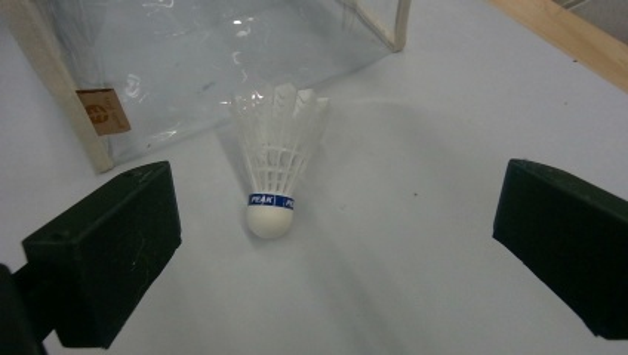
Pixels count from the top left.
Seen from the camera, the shuttlecock located at column 274, row 167 lies at a depth of 17 centimetres.
The shuttlecock located at column 274, row 167 and pixel column 388, row 31 sit about 18 centimetres from each other.
In this image, the depth of the small brown label located at column 102, row 111 is roughly 18 centimetres.
Of pixel column 200, row 315 and pixel column 391, row 56, the one in front from the camera's view is pixel column 200, row 315.
Pixel column 388, row 31 has a depth from the camera of 27 centimetres.
